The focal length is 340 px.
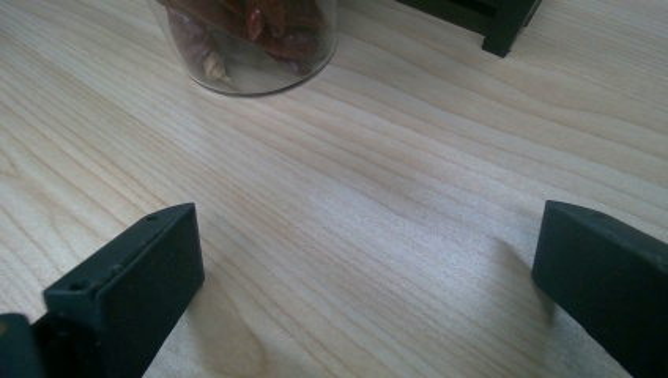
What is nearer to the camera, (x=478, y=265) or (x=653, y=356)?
(x=653, y=356)

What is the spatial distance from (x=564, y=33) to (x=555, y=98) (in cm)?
3.7

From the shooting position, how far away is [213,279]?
95 mm

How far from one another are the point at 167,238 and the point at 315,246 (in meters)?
0.042

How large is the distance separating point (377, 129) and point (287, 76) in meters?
0.037

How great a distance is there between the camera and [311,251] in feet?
0.324

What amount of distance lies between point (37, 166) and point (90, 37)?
0.205ft

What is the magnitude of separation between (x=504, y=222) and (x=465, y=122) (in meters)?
0.038

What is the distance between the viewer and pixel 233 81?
120 millimetres

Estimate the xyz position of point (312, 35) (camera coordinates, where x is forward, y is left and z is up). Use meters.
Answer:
(0.117, 0.007, 0.053)

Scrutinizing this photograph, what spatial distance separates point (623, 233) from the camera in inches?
2.49

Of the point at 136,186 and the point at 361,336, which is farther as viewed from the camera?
the point at 136,186

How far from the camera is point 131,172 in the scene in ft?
0.364

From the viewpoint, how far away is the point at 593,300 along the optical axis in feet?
0.220

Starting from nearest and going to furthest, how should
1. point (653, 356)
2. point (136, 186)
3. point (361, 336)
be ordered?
point (653, 356) < point (361, 336) < point (136, 186)

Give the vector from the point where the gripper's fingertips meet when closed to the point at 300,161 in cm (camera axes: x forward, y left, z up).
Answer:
(0.0, 2.0, 1.6)

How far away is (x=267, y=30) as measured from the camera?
0.106m

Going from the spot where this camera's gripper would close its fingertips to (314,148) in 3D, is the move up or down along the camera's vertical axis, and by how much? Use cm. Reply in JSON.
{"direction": "up", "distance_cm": 2.0}

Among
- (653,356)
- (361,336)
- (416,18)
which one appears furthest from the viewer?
(416,18)

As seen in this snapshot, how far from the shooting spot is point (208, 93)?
12.6cm

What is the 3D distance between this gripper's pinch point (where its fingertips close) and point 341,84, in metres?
0.049

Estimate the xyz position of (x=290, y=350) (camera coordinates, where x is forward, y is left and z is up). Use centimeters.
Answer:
(8.7, 1.1, -4.1)

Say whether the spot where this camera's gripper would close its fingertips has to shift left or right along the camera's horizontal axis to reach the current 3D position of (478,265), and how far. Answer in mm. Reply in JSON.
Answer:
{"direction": "right", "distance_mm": 32}

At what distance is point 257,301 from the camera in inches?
3.64

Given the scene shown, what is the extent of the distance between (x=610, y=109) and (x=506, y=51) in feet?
0.138

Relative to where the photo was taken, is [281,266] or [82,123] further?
[82,123]

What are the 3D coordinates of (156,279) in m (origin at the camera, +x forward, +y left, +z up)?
(0.065, 0.033, -0.017)
